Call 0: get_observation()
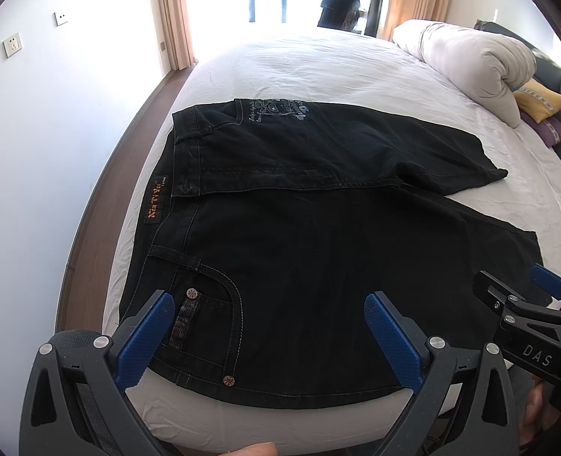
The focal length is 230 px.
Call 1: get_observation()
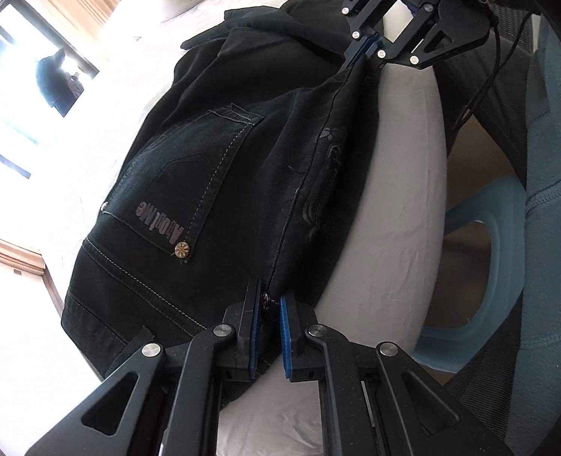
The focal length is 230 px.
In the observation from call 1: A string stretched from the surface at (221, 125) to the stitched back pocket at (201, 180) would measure 4.7 centimeters.
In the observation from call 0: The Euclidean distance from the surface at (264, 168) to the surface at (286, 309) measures 15.9 centimeters.
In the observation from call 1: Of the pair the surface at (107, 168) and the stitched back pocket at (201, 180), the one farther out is the surface at (107, 168).
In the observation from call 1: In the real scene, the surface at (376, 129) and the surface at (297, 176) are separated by 8.1 centimeters, point to point.
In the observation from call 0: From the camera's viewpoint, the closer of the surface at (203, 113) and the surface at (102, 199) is the surface at (203, 113).
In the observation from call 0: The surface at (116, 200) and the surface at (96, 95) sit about 60.9 centimeters from each other.
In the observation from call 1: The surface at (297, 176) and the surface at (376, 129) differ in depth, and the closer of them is the surface at (297, 176).
